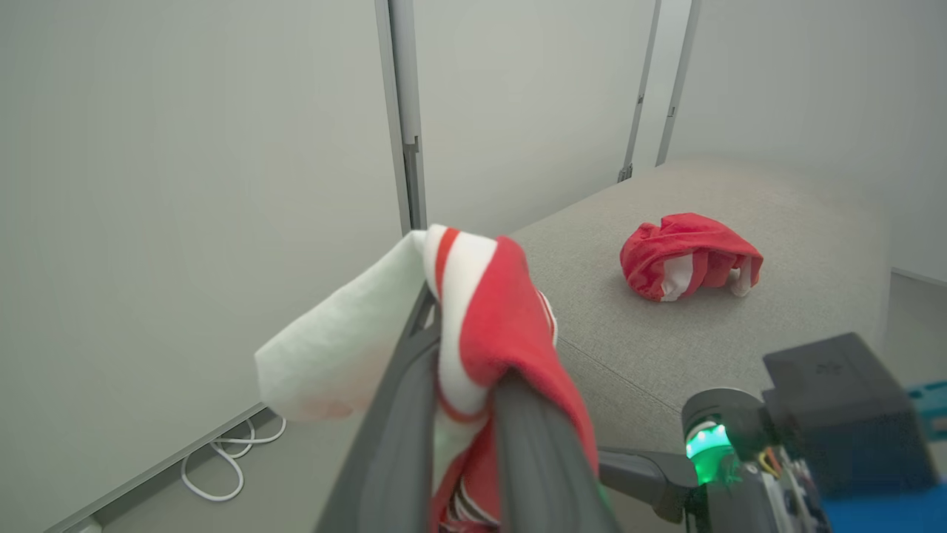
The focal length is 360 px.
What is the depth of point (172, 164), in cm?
46.8
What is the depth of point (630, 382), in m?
0.399
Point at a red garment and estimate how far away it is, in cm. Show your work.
Position in the image: (682, 256)
Edges: (688, 213), (693, 292)
Size in pixels = sqrt((693 - 688)**2 + (292 - 213)**2) = 79 px
Physical size ~ 9.4 cm
Depth = focal length * physical size / size in pixels = 360 * 9.4 / 79 = 42.8 cm
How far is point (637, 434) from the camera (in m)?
0.382
